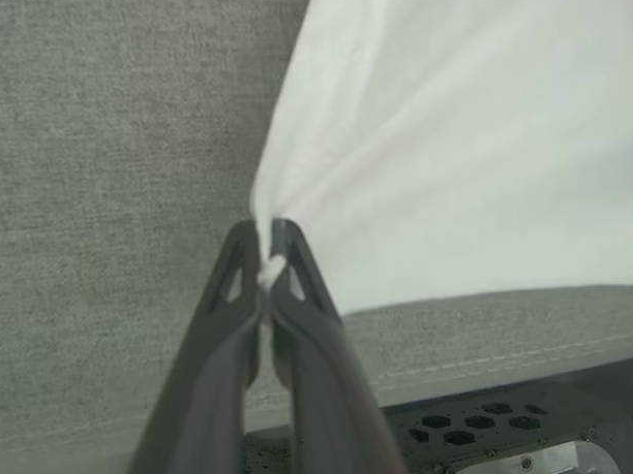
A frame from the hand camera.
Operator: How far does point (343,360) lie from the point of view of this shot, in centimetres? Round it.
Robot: 7 centimetres
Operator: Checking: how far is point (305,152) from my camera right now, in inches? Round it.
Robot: 5 inches
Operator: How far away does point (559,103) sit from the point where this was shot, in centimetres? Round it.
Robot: 16 centimetres
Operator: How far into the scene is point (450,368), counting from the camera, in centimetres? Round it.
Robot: 17 centimetres
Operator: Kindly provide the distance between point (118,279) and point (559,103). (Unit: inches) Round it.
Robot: 5 inches
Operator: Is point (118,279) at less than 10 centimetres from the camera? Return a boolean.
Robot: false
